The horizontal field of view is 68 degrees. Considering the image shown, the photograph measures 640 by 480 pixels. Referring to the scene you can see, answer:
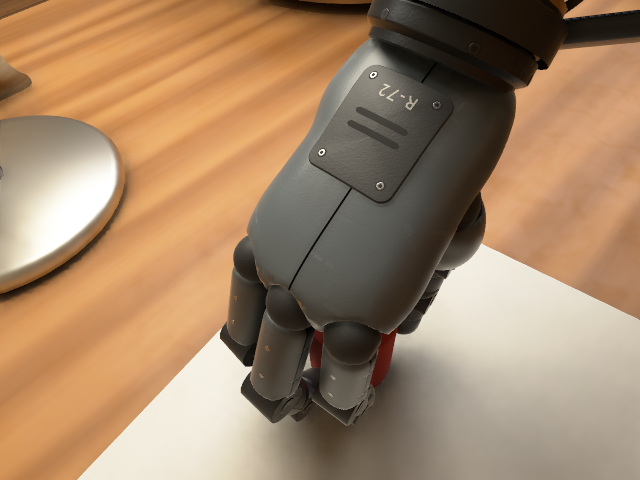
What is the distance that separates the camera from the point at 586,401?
24.7 centimetres

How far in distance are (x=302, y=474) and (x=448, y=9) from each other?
0.206 meters

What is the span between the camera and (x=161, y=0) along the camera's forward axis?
1.816 feet

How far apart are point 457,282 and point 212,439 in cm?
16.7

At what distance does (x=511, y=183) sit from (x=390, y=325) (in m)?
0.243

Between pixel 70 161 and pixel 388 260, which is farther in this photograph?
pixel 70 161

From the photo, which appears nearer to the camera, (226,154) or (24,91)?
(226,154)

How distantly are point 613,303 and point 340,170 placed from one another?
223 millimetres

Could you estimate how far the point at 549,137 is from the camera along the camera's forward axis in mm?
382

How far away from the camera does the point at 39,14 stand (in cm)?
54.1

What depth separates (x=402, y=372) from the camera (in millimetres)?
260

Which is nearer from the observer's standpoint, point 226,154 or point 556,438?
point 556,438

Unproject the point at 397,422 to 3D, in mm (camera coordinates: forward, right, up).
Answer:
(243, 39, -93)

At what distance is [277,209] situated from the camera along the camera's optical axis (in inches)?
6.35

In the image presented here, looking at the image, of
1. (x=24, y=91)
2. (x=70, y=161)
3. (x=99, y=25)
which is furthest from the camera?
(x=99, y=25)

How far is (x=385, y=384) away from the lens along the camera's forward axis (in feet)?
0.839

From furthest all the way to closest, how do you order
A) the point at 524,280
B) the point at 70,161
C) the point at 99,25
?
the point at 99,25 → the point at 70,161 → the point at 524,280

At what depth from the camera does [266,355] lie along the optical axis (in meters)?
0.170

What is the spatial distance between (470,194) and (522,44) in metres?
0.045

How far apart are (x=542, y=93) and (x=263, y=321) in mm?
367

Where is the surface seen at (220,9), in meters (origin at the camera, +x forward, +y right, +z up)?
(0.535, -0.111, 0.258)

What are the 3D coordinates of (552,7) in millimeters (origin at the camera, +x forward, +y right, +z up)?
(139, 67, 67)

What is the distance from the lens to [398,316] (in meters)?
0.150
